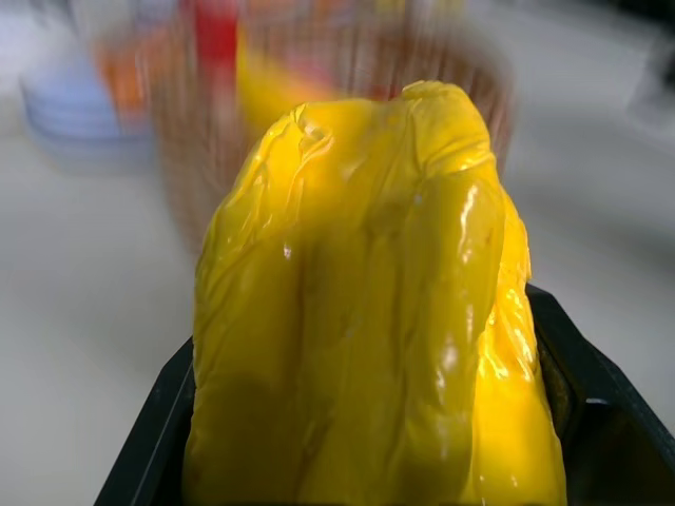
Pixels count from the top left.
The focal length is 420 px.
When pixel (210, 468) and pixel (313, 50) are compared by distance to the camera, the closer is pixel (210, 468).
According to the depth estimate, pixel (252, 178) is 7.0cm from the camera.
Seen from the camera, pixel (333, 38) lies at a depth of 28.3cm.
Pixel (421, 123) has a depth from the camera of 7.1cm.
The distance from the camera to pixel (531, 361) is 6.2cm.
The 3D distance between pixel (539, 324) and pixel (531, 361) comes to 1.1cm.
